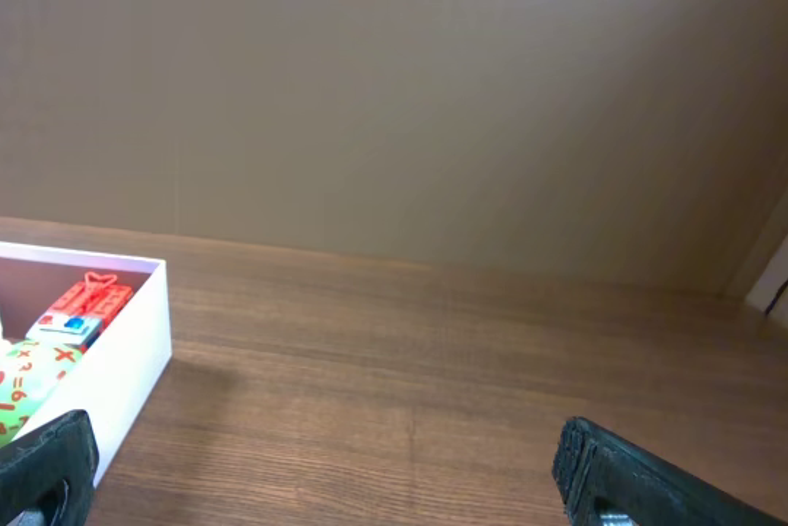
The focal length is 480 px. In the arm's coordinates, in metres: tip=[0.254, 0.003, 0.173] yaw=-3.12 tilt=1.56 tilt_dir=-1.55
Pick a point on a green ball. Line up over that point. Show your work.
Green ball: pixel (12, 387)
Going straight down, the gripper lands: below the image
Error right in the image ≈ -0.157 m
Error up in the image ≈ 0.118 m
Image right, in the arm's axes = (cos(yaw), sin(yaw)) = (cos(-3.12), sin(-3.12)) = (-1.000, -0.022)
Image up, in the arm's axes = (-sin(yaw), cos(yaw)) = (0.022, -1.000)
Move = error right · image right + error up · image up = -0.157 · (-1.000, -0.022) + 0.118 · (0.022, -1.000) = (0.160, -0.115) m
Target = tip + move = (0.254, 0.003) + (0.160, -0.115) = (0.414, -0.112) m
Length of the move = √(0.160² + (-0.115)²) = 0.197 m
Lined up to begin with (within 0.02 m)? 0.197 ≥ 0.02, so no
